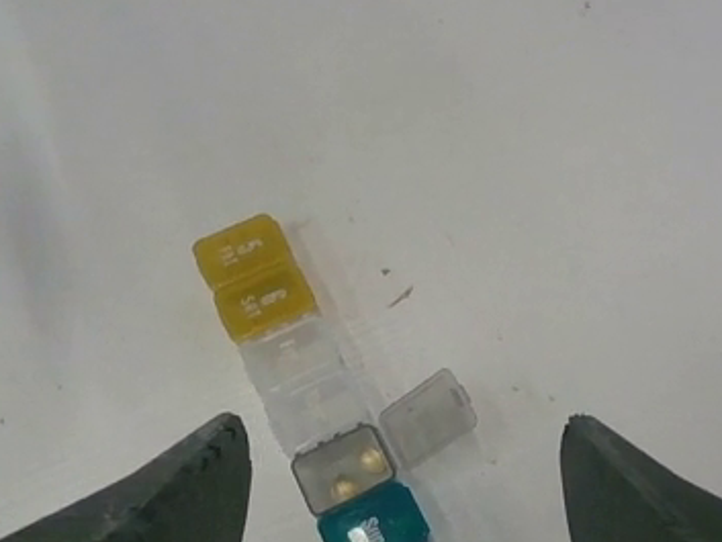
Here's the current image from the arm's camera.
further back: the spot at pixel x=252, y=70 or the spot at pixel x=387, y=377:
the spot at pixel x=252, y=70
estimated depth of the spot at pixel x=663, y=532:
88 millimetres
measured depth of the spot at pixel x=684, y=123:
419 millimetres
estimated depth of the spot at pixel x=68, y=266:
411 millimetres
the spot at pixel x=426, y=273 depth estimate:
389 millimetres
the spot at pixel x=585, y=74 range from camera:
441 millimetres
